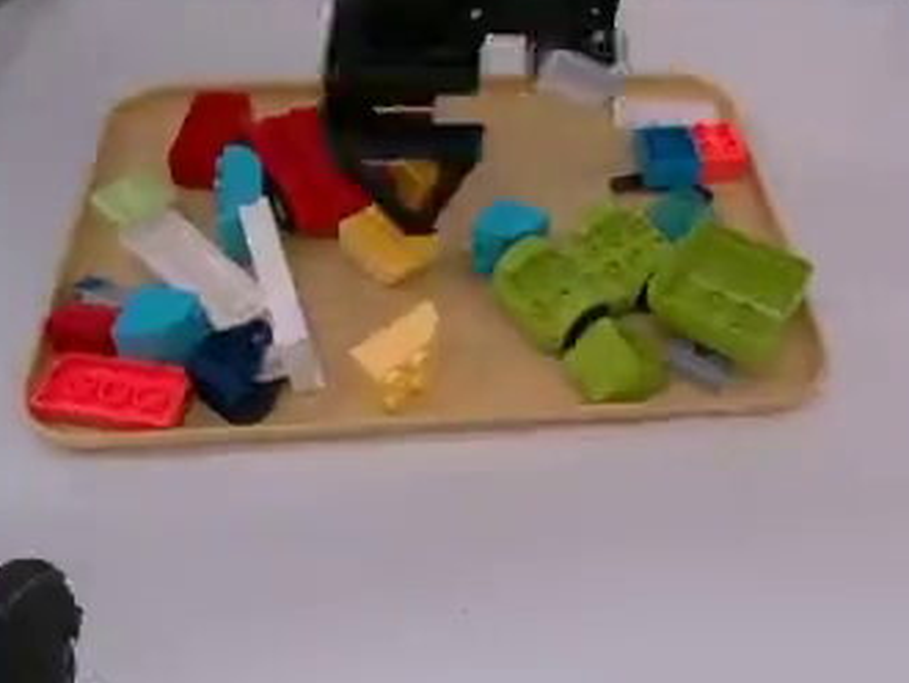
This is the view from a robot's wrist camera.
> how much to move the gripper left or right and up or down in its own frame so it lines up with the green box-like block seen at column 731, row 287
It's 7.0 cm to the right and 19.2 cm down.
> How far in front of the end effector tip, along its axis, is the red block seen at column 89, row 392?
Roughly 32.8 cm ahead of the tips.
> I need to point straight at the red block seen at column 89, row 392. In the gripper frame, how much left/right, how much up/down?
Aligning the claw with the red block seen at column 89, row 392 in the gripper frame takes 22.4 cm to the left and 20.7 cm down.
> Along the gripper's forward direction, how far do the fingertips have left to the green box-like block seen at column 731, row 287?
Roughly 39.8 cm ahead of the tips.
